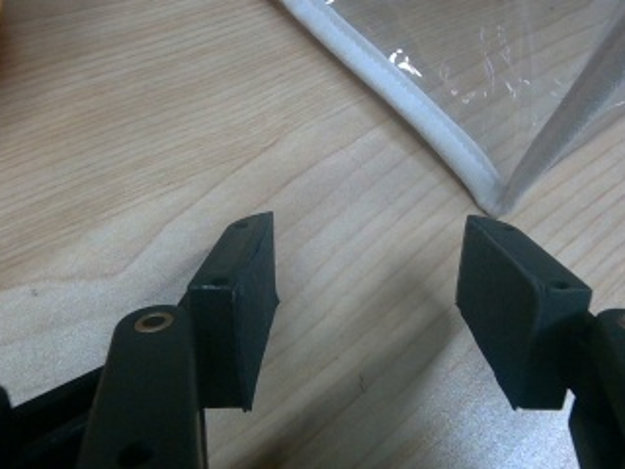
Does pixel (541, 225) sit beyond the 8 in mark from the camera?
no
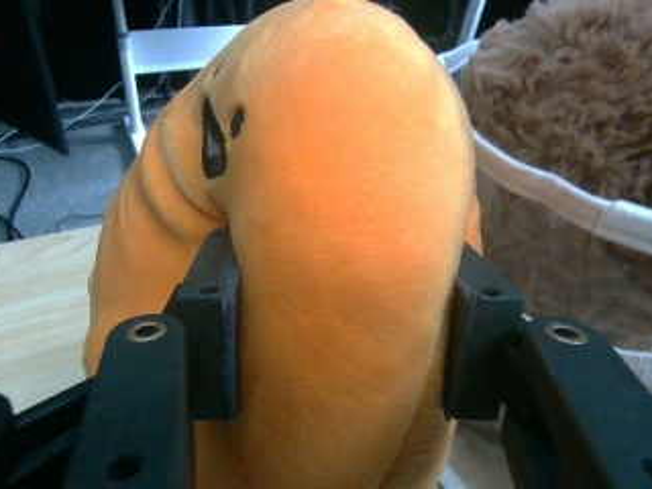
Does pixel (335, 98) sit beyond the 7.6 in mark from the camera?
no
